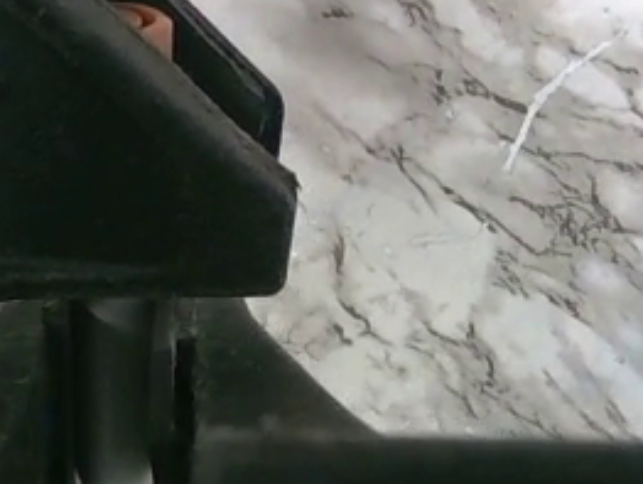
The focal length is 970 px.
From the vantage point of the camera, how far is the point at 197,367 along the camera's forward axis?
3.63 inches

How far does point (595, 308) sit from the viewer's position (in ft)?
0.81

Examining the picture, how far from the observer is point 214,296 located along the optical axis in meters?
0.11

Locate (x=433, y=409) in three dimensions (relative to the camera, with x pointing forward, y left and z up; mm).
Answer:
(260, -27, -42)

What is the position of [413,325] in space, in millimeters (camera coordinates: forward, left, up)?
(259, -23, -21)

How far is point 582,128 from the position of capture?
0.24 metres

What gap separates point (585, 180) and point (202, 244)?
165 mm

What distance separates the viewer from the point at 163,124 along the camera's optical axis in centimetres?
9.2

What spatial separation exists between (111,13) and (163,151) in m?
0.01

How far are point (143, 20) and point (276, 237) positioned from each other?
0.03 meters

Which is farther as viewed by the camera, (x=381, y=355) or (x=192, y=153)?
(x=381, y=355)

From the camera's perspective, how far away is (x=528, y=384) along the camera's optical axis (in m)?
0.25

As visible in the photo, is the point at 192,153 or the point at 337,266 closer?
the point at 192,153

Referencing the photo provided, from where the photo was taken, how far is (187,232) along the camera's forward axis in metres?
0.10

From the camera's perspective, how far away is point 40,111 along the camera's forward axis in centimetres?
8.9

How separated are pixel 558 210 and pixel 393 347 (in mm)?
54

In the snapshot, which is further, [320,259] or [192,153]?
[320,259]
